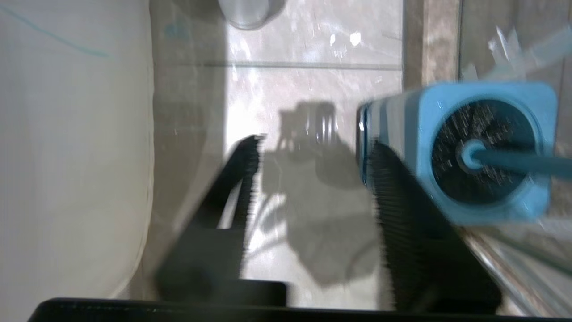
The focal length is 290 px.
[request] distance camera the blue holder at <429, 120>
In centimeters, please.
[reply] 18.5 cm.
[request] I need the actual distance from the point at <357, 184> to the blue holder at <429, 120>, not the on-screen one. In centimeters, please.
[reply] 17.1 cm.
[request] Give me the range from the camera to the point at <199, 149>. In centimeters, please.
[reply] 29.0 cm.
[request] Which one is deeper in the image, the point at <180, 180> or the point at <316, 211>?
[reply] The point at <316, 211>.
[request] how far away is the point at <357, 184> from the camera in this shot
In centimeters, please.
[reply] 34.6 cm.
